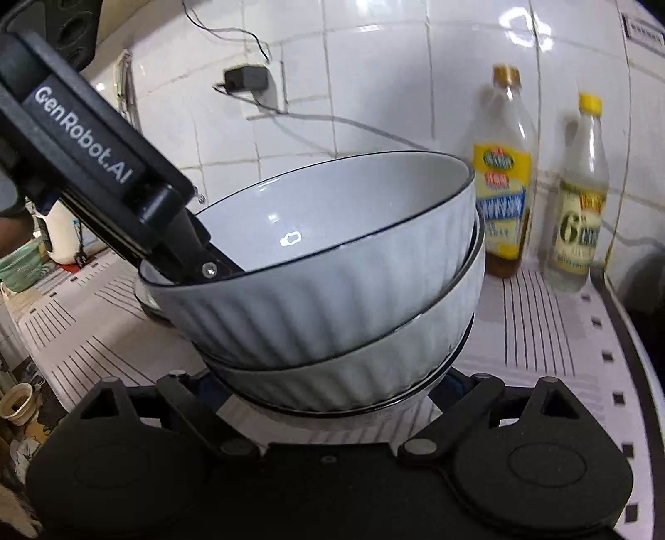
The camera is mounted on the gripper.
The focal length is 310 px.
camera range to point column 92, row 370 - 24 cm
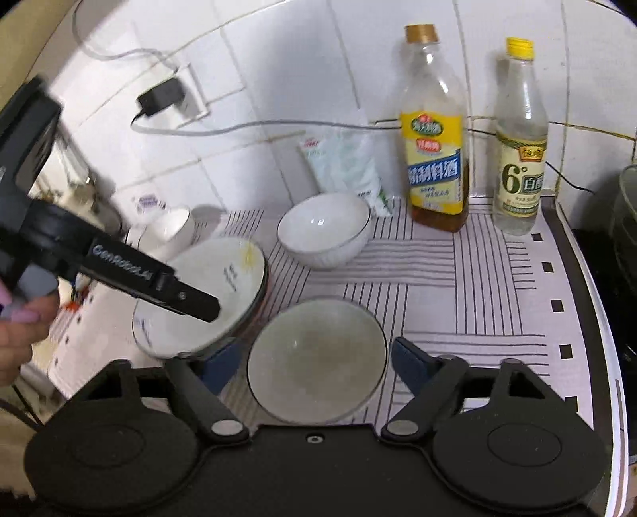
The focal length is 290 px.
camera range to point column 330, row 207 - 40 cm
